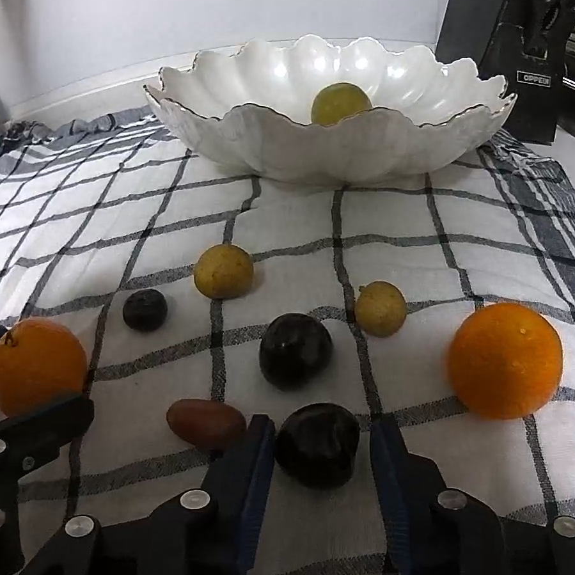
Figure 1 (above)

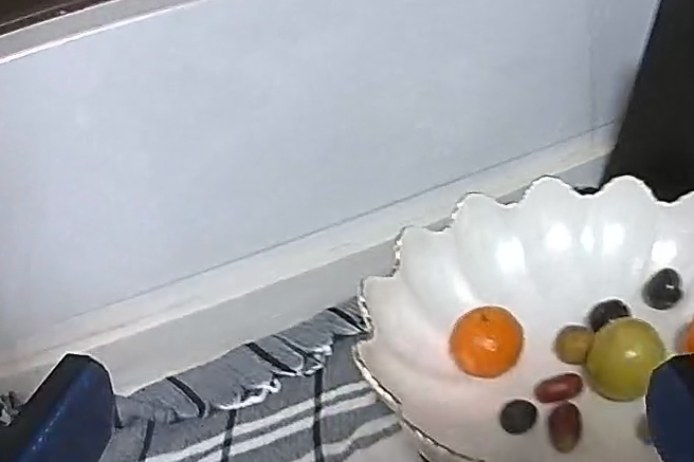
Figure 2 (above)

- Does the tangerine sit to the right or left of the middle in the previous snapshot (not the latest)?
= right
